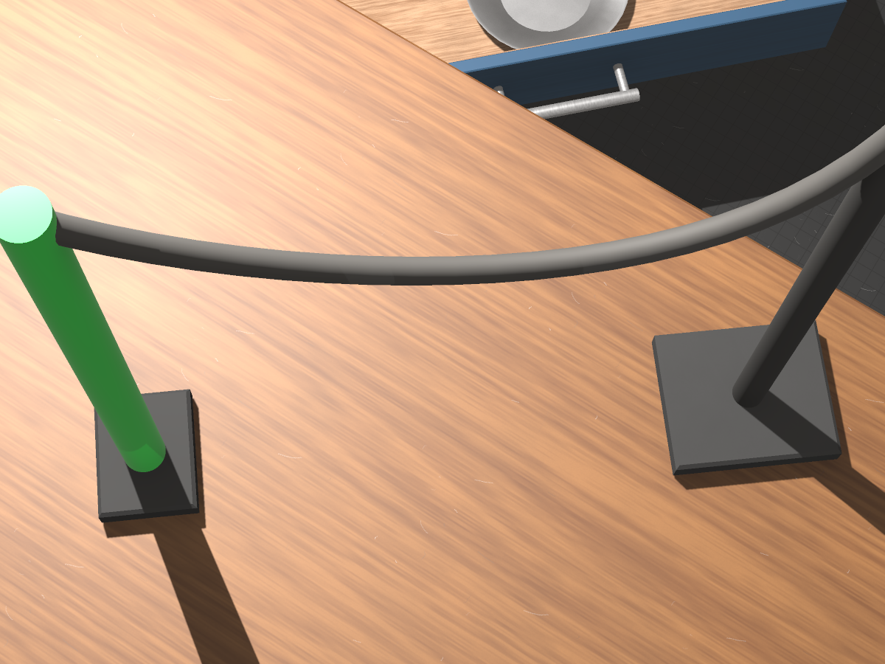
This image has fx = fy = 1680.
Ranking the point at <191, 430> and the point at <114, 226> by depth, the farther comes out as the point at <191, 430>.
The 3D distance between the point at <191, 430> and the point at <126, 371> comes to 0.14 m.
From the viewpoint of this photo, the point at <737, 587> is 0.90 m away.
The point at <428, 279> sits 0.70 m from the camera.
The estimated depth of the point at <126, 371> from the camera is 0.77 m.
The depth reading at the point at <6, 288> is 0.95 m.
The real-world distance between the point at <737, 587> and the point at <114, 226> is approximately 0.42 m.
